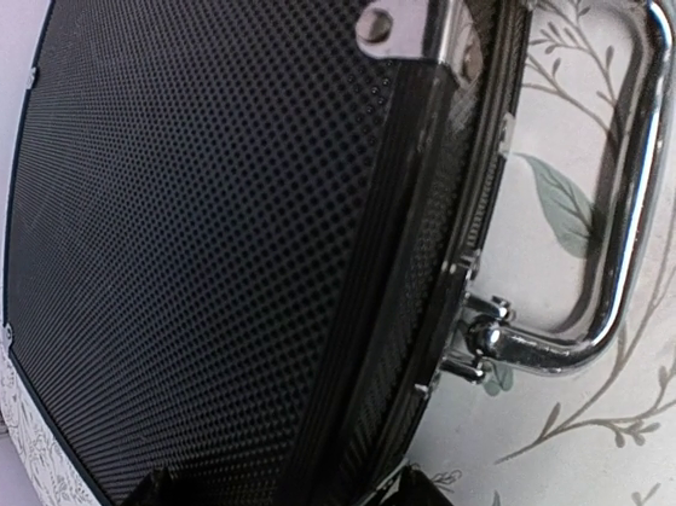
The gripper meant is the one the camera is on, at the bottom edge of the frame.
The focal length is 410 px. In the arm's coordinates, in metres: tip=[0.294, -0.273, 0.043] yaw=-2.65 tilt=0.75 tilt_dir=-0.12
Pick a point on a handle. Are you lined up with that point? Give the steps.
Handle: at (532, 350)
Going straight down, the gripper lands at: (286, 491)
Error right in the image ≈ 0.051 m
Error up in the image ≈ 0.038 m
Image right, in the arm's axes = (cos(yaw), sin(yaw)) = (cos(-2.65), sin(-2.65)) = (-0.882, -0.472)
Image up, in the arm's axes = (-sin(yaw), cos(yaw)) = (0.472, -0.882)
Move = error right × image right + error up × image up = 0.051 × (-0.882, -0.472) + 0.038 × (0.472, -0.882) = (-0.027, -0.058) m
New position = tip + move = (0.294, -0.273) + (-0.027, -0.058) = (0.267, -0.331) m
Distance to move = √((-0.027)² + (-0.058)²) = 0.064 m
Lined up (within 0.02 m)? 0.064 ≥ 0.02, so no
